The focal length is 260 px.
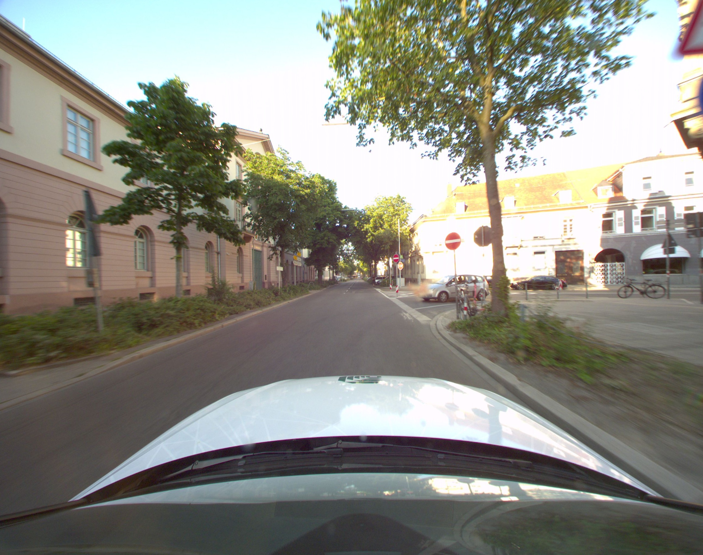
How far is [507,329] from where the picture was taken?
459cm

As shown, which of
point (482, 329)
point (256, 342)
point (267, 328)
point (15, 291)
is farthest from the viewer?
point (15, 291)

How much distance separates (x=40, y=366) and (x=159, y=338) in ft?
7.07

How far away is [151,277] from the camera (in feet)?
48.6

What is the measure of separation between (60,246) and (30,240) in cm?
98

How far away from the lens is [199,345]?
654cm

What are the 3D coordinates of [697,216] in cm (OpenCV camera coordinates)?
(1318, -225, 1017)

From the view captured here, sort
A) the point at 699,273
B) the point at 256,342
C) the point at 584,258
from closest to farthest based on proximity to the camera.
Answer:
1. the point at 256,342
2. the point at 699,273
3. the point at 584,258

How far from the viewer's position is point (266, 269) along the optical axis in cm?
3240

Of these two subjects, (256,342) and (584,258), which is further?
(584,258)

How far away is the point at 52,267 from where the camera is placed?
991cm

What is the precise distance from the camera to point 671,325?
5.82m

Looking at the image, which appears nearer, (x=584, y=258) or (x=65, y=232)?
(x=65, y=232)

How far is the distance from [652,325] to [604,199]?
1132 inches

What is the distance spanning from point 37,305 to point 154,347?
7373 mm

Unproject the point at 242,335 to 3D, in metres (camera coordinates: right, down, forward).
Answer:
(-3.28, 1.68, 7.56)

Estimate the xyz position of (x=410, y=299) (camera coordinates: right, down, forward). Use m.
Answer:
(3.30, 1.42, 16.14)

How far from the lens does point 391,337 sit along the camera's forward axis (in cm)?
630

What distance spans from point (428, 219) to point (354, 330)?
29.0 metres

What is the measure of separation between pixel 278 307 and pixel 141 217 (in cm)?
772

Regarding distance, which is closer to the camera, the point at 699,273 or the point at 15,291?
the point at 15,291

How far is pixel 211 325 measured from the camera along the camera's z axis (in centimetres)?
869

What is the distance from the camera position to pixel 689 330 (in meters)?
5.32
